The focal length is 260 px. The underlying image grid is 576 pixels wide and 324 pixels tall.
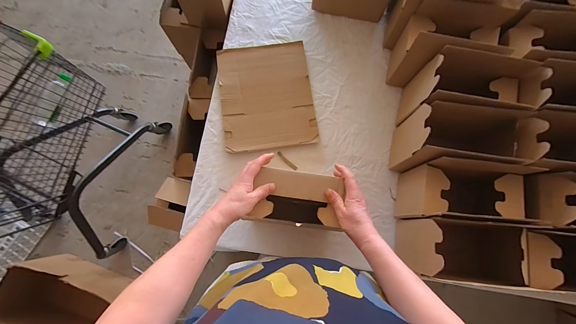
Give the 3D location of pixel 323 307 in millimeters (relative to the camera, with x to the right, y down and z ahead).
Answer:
(39, 161, 283)

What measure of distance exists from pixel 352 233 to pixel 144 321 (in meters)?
0.325

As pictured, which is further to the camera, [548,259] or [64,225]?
[64,225]

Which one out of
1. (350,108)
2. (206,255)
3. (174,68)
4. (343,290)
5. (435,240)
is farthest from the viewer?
(174,68)

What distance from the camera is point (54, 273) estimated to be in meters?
1.089

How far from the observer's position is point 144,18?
154.3 centimetres

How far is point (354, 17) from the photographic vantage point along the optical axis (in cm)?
71.8

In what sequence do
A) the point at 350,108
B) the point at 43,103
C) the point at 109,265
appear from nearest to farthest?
1. the point at 350,108
2. the point at 43,103
3. the point at 109,265

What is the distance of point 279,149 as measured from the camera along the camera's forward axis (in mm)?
644

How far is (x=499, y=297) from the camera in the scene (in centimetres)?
119.8

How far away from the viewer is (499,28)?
576 millimetres

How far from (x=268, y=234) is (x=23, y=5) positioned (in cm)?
222.2

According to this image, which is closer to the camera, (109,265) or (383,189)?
(383,189)

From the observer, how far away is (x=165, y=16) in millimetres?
770

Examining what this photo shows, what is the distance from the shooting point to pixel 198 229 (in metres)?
0.406

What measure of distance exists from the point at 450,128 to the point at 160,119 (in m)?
1.478

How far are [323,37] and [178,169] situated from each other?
547mm

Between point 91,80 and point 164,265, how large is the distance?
2.822 ft

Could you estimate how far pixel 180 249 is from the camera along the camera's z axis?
37.8 centimetres

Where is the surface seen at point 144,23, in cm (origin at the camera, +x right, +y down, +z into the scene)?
(-86.5, -83.6, 153.6)

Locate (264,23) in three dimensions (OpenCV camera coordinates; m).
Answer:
(-0.067, -0.396, 0.728)

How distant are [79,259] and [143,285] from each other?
4.303ft

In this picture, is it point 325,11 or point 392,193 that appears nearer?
point 392,193
